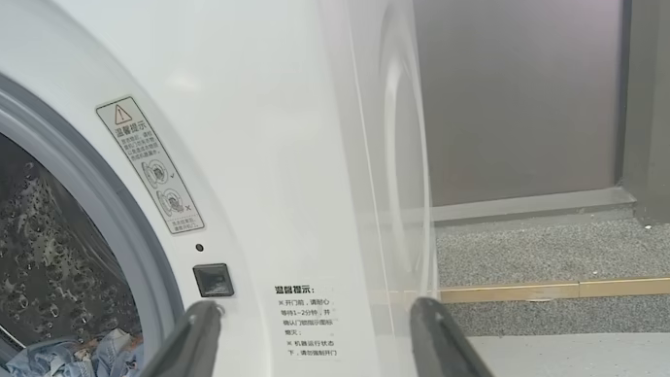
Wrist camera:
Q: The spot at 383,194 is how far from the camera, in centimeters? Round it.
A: 31 cm.
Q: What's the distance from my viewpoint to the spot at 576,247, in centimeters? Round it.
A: 102 cm.
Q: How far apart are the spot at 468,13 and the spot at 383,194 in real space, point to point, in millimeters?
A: 897 mm.
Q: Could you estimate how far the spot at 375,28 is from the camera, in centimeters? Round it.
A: 33 cm.
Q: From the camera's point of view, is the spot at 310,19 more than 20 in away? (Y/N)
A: N.
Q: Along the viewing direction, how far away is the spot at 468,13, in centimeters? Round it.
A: 108 cm.
